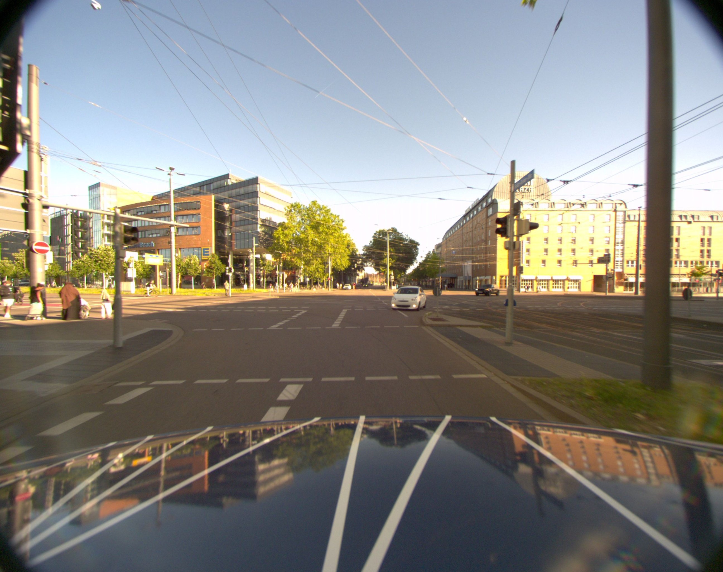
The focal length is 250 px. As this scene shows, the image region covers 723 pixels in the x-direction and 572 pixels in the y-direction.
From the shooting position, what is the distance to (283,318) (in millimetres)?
12423

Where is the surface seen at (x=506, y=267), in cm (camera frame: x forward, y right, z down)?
(6174, 3495, -508)

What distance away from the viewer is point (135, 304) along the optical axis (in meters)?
19.4

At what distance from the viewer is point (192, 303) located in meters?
20.1

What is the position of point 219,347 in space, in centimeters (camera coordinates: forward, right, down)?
(706, -400, 163)

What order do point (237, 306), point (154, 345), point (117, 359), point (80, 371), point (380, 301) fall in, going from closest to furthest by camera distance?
point (80, 371), point (117, 359), point (154, 345), point (237, 306), point (380, 301)

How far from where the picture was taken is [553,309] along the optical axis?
1616 cm

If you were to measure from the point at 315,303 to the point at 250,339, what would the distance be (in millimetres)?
12082

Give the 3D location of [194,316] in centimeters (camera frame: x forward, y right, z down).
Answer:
(1375, -912, 148)

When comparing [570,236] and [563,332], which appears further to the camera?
[570,236]

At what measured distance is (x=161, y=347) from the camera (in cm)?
727

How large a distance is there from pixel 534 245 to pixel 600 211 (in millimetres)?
18065

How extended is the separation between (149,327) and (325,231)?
47969 mm

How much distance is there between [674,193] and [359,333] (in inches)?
281

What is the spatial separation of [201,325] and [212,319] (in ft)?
4.80

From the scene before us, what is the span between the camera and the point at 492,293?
3538 cm

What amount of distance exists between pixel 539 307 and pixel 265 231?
58.6 metres

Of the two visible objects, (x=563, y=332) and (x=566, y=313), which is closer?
(x=563, y=332)

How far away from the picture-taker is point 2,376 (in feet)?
15.6

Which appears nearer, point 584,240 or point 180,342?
point 180,342

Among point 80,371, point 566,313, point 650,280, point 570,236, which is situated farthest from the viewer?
point 570,236

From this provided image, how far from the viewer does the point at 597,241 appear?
61.8 metres

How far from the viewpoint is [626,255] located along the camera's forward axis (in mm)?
61952
